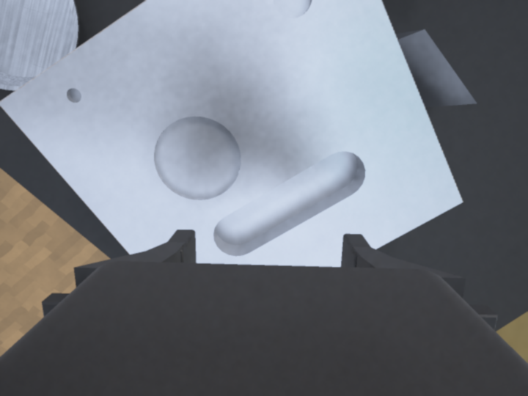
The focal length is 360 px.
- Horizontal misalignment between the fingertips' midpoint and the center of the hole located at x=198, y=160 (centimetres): 4.5 centimetres
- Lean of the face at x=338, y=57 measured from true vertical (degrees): 90°
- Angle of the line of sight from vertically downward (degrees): 22°
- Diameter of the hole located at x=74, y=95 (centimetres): 0.7 centimetres
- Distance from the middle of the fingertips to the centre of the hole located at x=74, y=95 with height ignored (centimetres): 11.3 centimetres
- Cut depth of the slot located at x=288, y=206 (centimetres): 1.4 centimetres
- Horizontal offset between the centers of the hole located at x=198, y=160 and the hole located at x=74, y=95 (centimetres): 6.9 centimetres
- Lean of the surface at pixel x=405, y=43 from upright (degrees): 14°
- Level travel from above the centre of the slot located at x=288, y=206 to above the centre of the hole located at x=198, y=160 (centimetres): 5.8 centimetres
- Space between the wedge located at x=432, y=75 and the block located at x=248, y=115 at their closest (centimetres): 1.4 centimetres
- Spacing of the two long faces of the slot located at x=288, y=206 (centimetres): 2.8 centimetres
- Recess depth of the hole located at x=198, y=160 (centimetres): 0.4 centimetres
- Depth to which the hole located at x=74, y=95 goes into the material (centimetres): 0.4 centimetres
